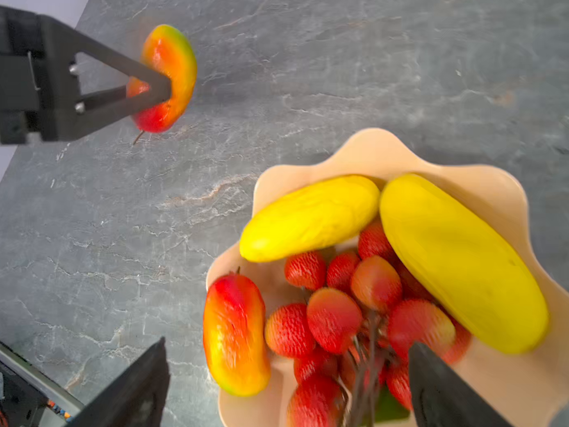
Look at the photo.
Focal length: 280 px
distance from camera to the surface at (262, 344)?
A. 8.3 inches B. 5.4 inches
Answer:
A. 8.3 inches
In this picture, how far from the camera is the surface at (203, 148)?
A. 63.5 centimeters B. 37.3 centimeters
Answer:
B. 37.3 centimeters
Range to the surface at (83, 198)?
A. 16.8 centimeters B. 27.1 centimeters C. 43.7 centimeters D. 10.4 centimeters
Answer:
C. 43.7 centimeters
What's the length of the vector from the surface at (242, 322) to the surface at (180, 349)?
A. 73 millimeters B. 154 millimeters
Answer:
B. 154 millimeters
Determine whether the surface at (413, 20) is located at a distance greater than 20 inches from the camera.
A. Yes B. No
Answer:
B. No
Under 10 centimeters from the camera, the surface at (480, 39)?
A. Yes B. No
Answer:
B. No
